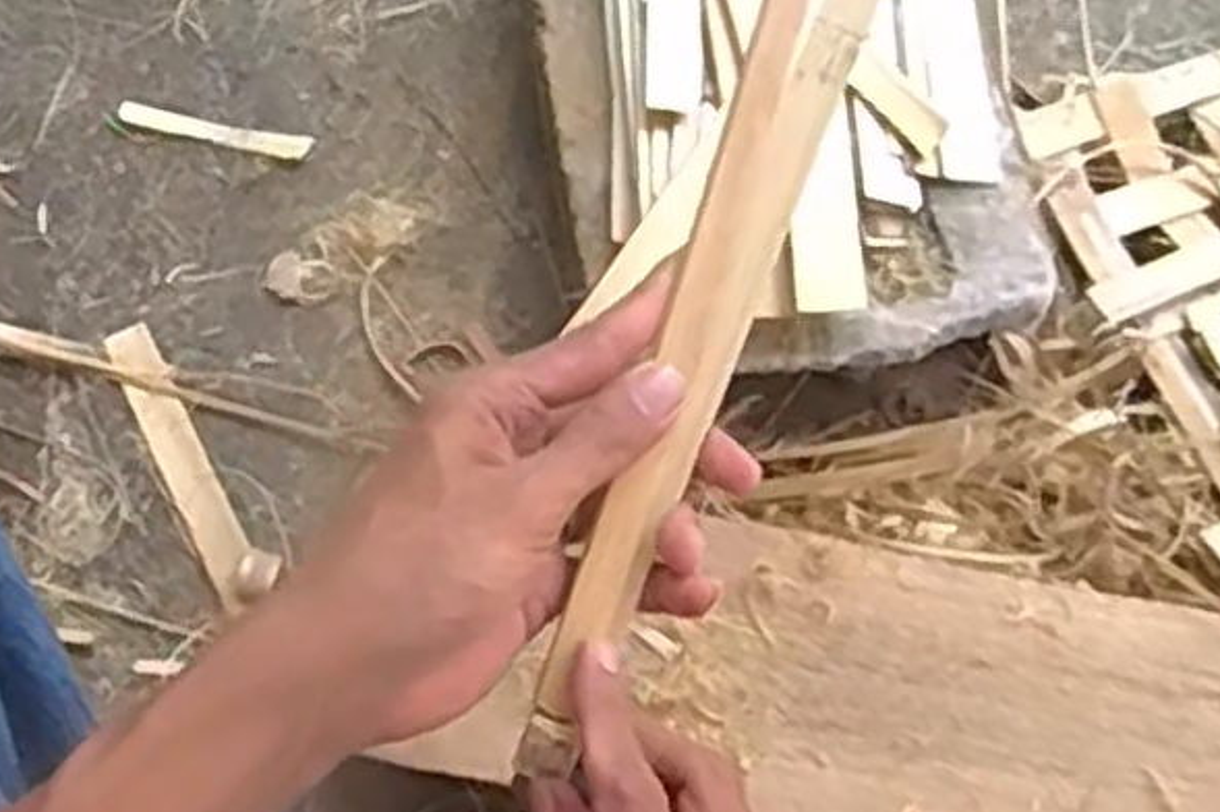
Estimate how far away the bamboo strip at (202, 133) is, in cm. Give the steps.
Edge pixels: (114, 114), (310, 154)
True size ~ 10.4 cm
Apparent size = sqrt((310 - 114)**2 + (154 - 114)**2) = 200 px
Focal length ~ 1460 px
Distance = focal length * true size / apparent size = 1460 * 10.4 / 200 = 75.9 cm
